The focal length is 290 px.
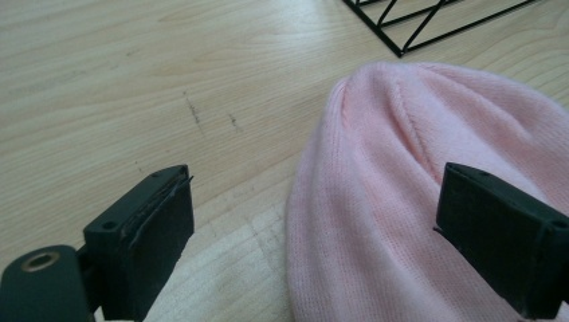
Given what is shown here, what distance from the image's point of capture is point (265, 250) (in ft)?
0.506

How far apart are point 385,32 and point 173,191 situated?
8.88 inches

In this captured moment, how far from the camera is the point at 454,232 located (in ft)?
0.299

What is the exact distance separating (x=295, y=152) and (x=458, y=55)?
0.161 m

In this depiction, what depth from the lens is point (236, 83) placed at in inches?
8.15

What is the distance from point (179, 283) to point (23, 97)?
0.168 meters

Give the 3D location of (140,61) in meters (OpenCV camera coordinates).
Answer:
(-0.107, -0.074, 0.213)

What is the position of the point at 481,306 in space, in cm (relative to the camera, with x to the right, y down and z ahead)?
(8.7, 6.5, 12.8)

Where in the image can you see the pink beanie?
(409, 187)

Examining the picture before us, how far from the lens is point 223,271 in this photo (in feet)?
0.486

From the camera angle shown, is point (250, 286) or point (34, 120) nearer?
point (250, 286)

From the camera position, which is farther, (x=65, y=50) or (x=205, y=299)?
(x=65, y=50)

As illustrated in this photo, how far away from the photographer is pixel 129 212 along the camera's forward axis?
0.222 feet

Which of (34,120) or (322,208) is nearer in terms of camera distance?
(322,208)

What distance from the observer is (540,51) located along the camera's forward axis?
0.239 m

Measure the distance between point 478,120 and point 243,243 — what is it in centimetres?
15.9

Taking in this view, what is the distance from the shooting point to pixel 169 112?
193 millimetres

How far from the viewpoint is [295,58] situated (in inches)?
8.71

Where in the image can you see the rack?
(435, 23)
